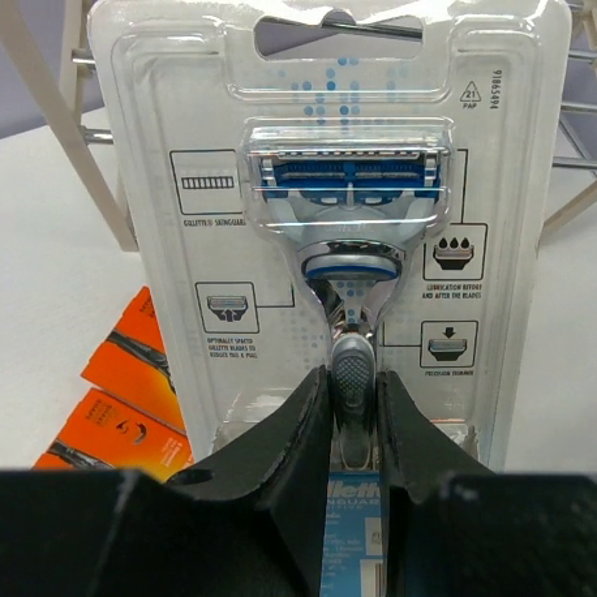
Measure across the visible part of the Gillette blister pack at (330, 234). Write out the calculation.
Real span ≈ 10.1 cm
Endpoints: (138, 234), (538, 234)
Span in the image = 538 − 138 = 400 px
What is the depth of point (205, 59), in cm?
10.7
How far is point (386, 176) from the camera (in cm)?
11.5
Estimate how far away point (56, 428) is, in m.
0.456
